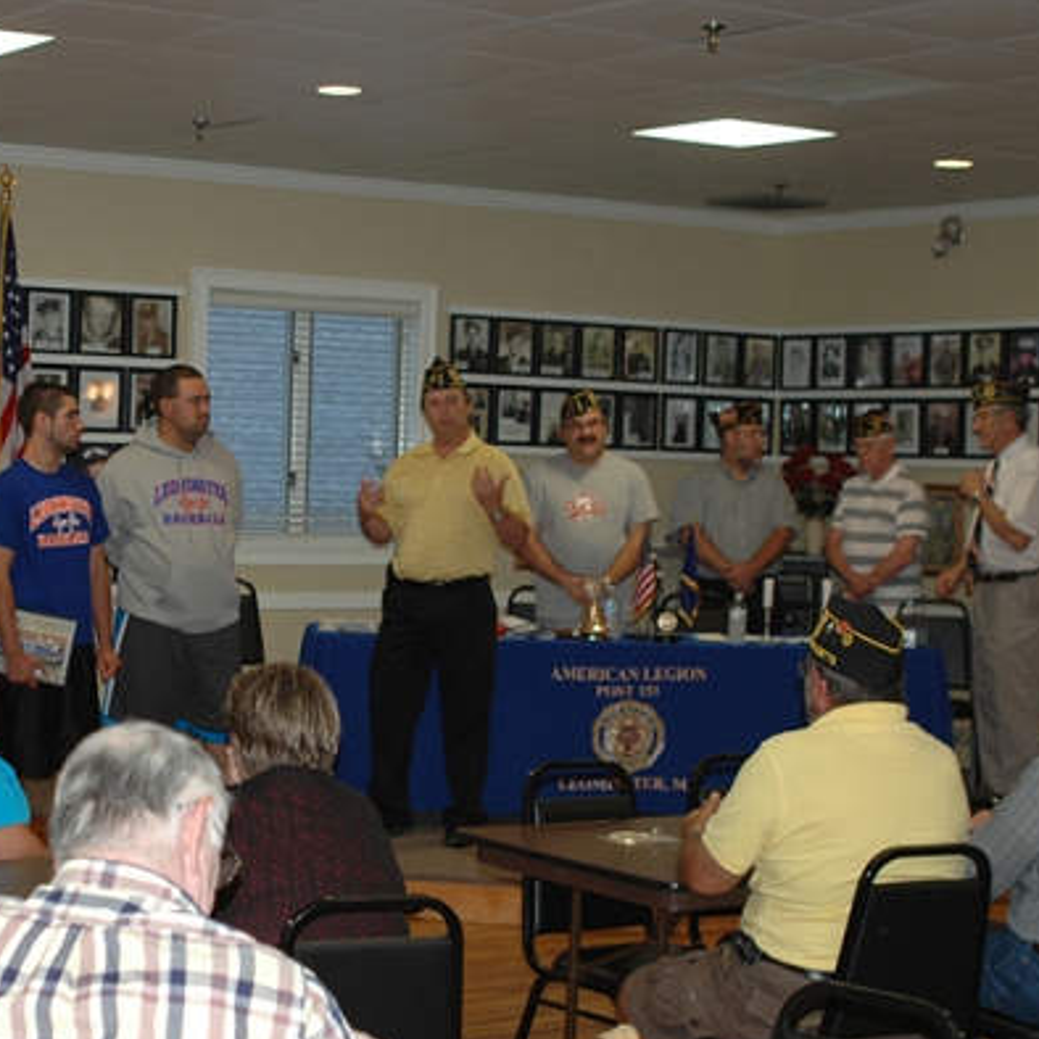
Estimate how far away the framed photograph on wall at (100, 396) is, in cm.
1046.9
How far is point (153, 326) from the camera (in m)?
10.516
